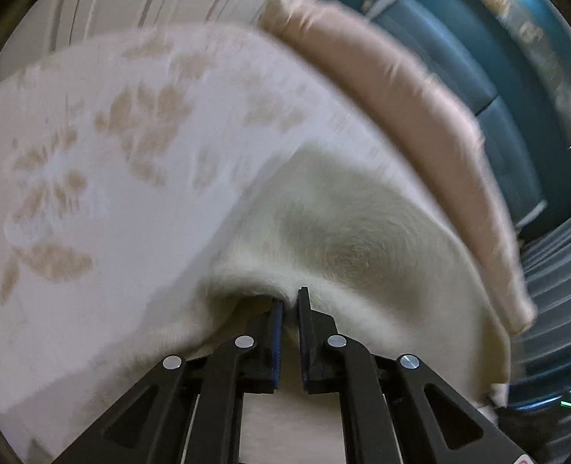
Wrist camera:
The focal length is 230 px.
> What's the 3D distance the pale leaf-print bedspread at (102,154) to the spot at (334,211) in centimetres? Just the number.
18.8
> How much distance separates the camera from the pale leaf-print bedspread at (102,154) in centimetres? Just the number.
13.1
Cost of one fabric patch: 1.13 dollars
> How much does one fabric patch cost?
One fabric patch costs 1.13 dollars.
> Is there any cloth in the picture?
Yes, there is.
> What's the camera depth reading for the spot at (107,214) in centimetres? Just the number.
12.2
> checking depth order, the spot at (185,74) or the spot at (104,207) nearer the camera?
spot at (104,207)
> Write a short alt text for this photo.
A crumpled grey-beige cloth lies on pale fabric with a faint print.
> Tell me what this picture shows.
It shows a close-up of folded, plain greyish cloth on a pale patterned fabric, with dark strips and small shiny round dots near the bottom.
